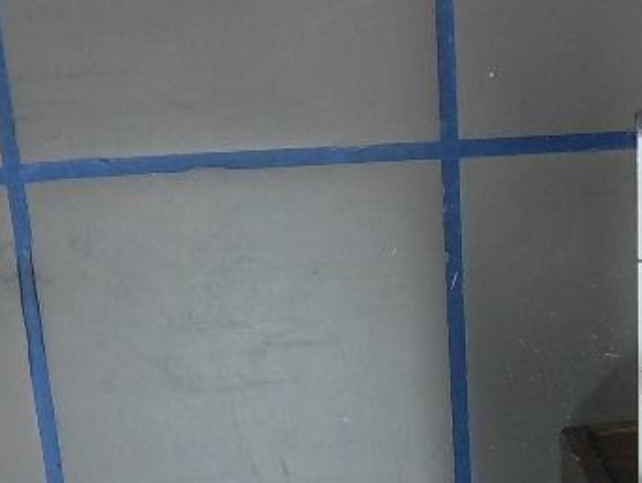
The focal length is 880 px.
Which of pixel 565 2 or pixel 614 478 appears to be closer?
pixel 614 478

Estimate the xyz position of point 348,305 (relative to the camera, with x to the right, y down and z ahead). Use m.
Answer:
(0.015, 0.036, 0.493)

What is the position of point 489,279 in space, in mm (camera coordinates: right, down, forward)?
(94, 21, 484)

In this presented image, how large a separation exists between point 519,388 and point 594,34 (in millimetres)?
198

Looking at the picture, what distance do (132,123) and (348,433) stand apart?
0.682 ft

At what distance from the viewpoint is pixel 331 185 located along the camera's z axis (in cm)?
48.7

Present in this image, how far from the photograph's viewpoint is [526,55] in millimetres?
470

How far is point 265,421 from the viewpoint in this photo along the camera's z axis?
50.5 cm

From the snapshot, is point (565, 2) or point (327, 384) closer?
point (565, 2)

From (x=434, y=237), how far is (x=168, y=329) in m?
0.158

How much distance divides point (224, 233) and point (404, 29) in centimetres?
14.7

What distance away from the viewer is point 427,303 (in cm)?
48.9

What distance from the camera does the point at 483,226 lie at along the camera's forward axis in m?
0.481

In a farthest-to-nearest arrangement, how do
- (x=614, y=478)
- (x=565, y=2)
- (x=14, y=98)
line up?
1. (x=14, y=98)
2. (x=565, y=2)
3. (x=614, y=478)

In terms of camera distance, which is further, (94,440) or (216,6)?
(94,440)

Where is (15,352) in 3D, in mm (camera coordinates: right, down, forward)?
(-170, 63, 513)

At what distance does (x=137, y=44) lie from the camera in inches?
19.24

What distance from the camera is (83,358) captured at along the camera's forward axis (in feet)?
1.673

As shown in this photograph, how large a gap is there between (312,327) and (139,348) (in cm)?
9.8

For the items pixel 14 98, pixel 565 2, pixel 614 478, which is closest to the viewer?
pixel 614 478

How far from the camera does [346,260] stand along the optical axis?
0.490m

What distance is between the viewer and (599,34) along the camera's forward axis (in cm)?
46.5

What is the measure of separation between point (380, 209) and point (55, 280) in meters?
0.184
